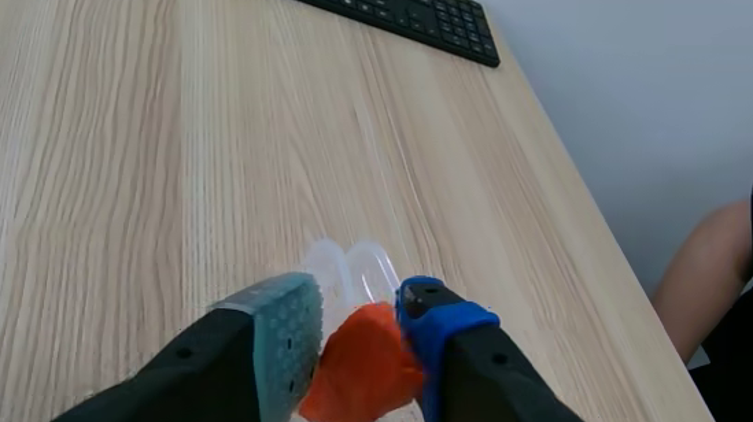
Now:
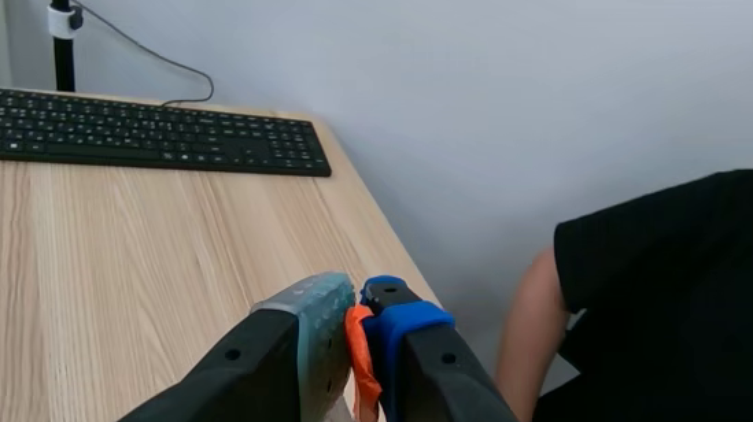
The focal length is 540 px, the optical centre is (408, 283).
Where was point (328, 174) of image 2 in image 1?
[495, 64]
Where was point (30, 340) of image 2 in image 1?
[166, 146]
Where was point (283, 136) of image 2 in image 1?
[451, 10]
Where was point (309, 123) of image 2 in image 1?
[478, 6]
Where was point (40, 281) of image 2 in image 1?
[182, 86]
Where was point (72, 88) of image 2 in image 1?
out of view
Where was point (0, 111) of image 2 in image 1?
out of view
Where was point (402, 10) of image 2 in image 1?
out of view
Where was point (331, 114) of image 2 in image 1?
[500, 4]
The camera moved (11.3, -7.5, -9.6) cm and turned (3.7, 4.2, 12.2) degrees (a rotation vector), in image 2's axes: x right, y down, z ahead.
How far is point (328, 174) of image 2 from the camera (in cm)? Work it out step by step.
Same point in image 1: (495, 64)
Lens distortion: small
Without the rotation = (495, 64) rotated by (-3.7, -4.2, -12.2) degrees = (410, 96)
Shift in x = 410 - 328 = 82 px
Pixels from centre = 410 - 408 = 2 px
Depth = (focal length * move right - pixels from centre * move ahead) / shift = (540 * 11.3 - 2 * (-9.6)) / 82 = (6102 - (-19.2)) / 82 = 6121.2 / 82 = 74.6 cm
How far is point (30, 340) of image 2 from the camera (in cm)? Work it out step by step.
Same point in image 1: (166, 146)
Lens distortion: small
Without the rotation = (166, 146) rotated by (-3.7, -4.2, -12.2) degrees = (99, 237)
Shift in y = 237 - 340 = -103 px
Pixels from centre = 237 - 283 = -46 px
Depth = (focal length * move down - pixels from centre * move ahead) / shift = (540 * (-7.5) - (-46) * (-9.6)) / (-103) = (-4050 - 441.6) / (-103) = -4491.6 / (-103) = 43.6 cm
